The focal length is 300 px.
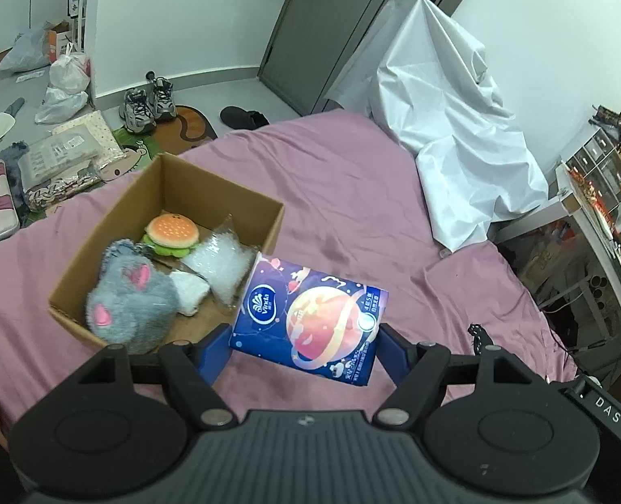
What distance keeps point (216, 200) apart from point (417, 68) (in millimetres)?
629

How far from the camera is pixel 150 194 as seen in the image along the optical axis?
0.294 m

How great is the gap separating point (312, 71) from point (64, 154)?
3.662 feet

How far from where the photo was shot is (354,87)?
754mm

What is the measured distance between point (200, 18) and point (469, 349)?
145.5 centimetres

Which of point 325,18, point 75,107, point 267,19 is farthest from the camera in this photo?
point 267,19

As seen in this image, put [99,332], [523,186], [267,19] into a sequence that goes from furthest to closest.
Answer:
1. [267,19]
2. [523,186]
3. [99,332]

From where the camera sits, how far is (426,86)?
2.090ft

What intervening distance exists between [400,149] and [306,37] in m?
0.996

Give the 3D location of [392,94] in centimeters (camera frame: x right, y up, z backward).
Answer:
(19.2, 36.5, -61.5)

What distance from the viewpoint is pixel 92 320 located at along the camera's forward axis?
0.626ft

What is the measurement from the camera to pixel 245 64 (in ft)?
4.456

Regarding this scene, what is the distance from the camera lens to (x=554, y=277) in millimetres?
745

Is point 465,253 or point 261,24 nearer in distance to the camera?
point 465,253

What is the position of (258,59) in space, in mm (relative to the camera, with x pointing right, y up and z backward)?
(-278, 1048, -1379)

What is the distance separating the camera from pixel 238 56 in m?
1.278

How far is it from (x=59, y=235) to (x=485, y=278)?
0.679 metres

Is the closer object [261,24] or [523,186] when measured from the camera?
[523,186]

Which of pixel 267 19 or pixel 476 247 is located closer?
pixel 476 247

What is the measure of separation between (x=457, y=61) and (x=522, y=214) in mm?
432

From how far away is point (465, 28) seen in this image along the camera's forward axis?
0.721 metres

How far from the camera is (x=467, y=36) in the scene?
0.664m

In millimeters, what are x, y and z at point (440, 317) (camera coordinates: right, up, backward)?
(194, -96, -413)
